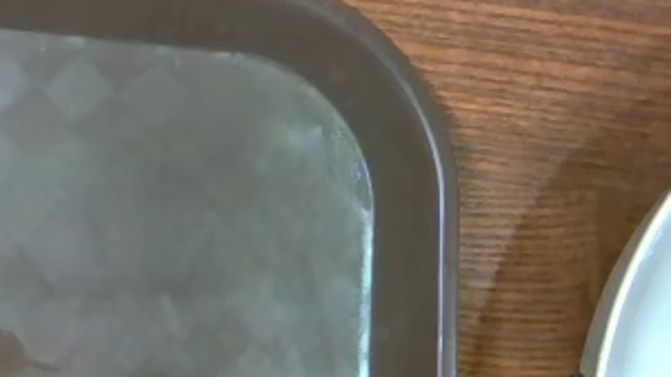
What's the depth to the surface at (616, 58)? The camera sees the surface at (616, 58) at a depth of 19 cm.
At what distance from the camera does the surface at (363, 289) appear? From the lens, the surface at (363, 289) is about 16 cm away.
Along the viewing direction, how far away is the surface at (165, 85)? The z-distance from the camera to the surface at (165, 85) is 16 cm.
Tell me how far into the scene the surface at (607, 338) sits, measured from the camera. The estimated depth of the surface at (607, 338) from the camera is 16 cm.
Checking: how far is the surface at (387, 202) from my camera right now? The z-distance from the camera to the surface at (387, 202) is 16 cm.
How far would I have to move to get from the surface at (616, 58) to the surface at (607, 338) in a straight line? The distance from the surface at (616, 58) to the surface at (607, 338) is 7 cm.
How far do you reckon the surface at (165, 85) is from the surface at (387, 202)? A straight line from the surface at (165, 85) to the surface at (387, 202) would be 6 cm long.
